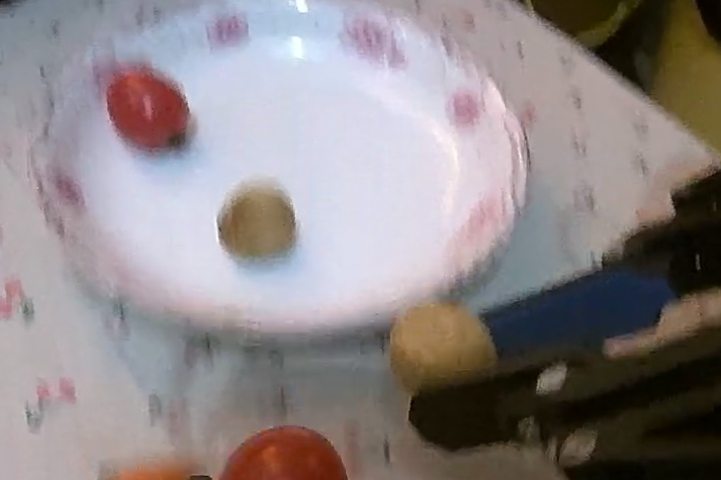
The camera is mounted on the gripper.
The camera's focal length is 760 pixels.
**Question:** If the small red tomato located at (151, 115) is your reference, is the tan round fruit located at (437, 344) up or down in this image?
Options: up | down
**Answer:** down

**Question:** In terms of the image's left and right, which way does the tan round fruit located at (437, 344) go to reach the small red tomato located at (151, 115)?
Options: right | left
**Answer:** left

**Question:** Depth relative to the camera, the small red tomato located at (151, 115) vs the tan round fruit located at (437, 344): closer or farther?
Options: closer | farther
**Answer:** farther

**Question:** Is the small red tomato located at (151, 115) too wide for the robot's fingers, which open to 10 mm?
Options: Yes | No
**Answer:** Yes

